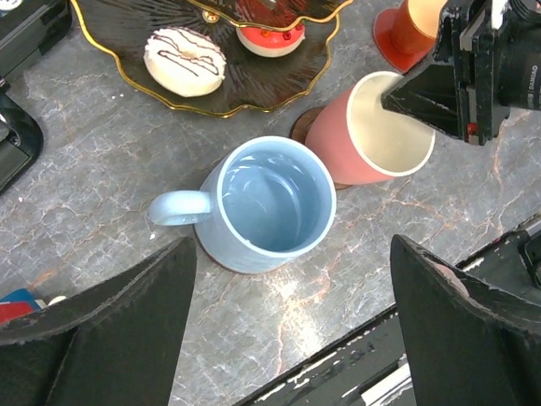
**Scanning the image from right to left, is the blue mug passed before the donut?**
yes

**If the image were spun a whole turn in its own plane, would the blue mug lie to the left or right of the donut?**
right

